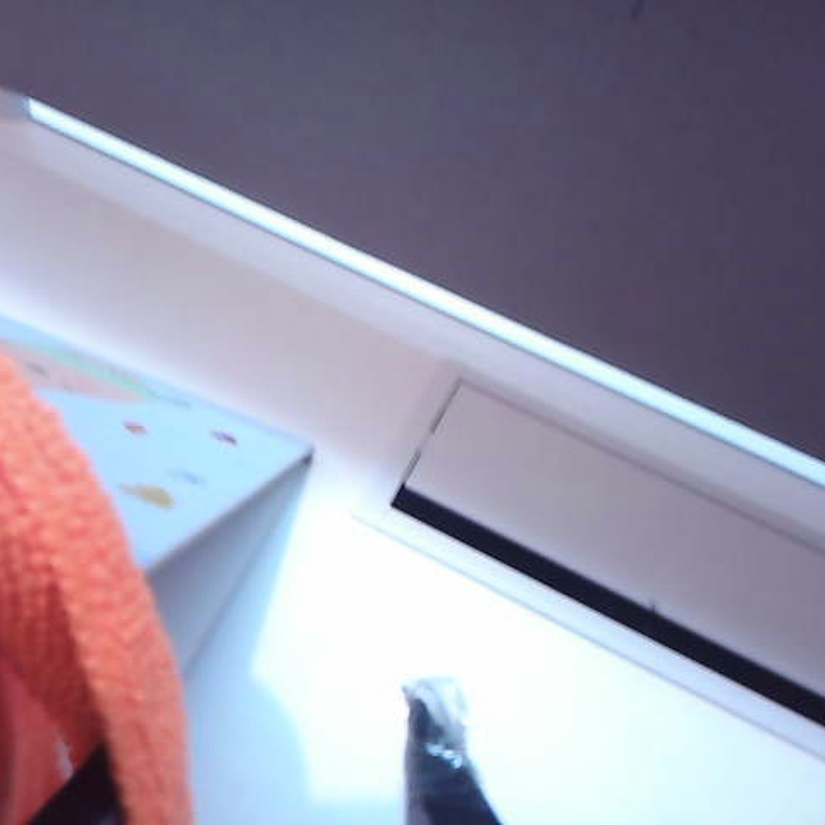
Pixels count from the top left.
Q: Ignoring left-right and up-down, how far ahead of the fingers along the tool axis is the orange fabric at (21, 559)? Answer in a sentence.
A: The along-axis distance from the fingertips to the orange fabric at (21, 559) works out to 0.7 cm.
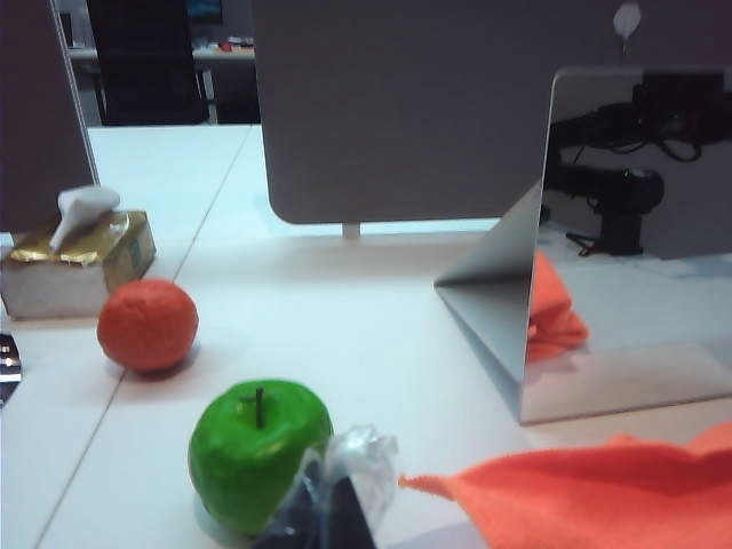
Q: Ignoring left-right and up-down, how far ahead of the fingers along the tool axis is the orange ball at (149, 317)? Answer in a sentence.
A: The along-axis distance from the fingertips to the orange ball at (149, 317) works out to 25.9 cm.
